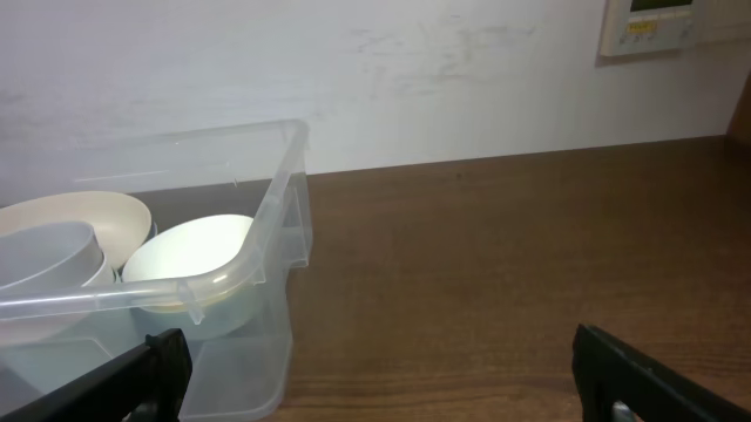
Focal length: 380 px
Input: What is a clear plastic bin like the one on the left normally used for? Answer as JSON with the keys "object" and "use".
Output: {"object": "clear plastic bin", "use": "storing and carrying items"}
Input: Measured only along the gripper's pointing direction, how far away from the fingertips is the small bowl seen at <188, 253>? No need to be exact. Don't use digits.
Output: two hundred thirty-three millimetres
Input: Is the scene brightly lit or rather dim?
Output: The scene is rather dim, with soft, muted light.
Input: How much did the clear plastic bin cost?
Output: The photo can't show what the clear plastic bin cost.
